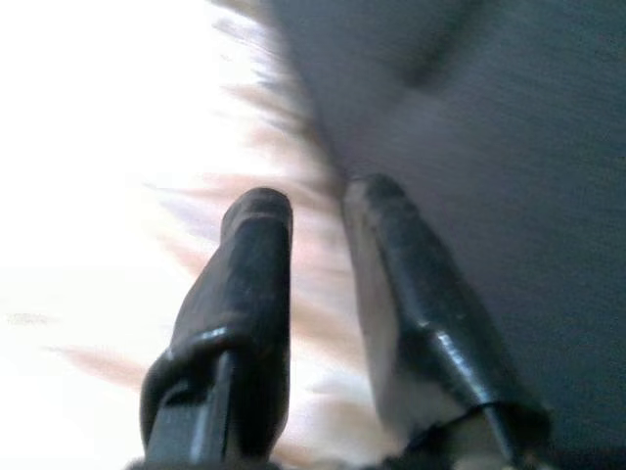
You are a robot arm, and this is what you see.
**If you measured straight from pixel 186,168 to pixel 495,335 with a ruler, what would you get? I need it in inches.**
7.2 inches.

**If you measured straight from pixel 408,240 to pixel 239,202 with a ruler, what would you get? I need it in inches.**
1.6 inches.

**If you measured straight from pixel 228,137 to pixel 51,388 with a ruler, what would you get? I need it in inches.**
6.1 inches.

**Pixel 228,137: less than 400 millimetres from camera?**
Yes.

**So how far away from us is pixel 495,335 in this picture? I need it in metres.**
0.063 metres.

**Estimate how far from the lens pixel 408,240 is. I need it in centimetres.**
6.7 centimetres.

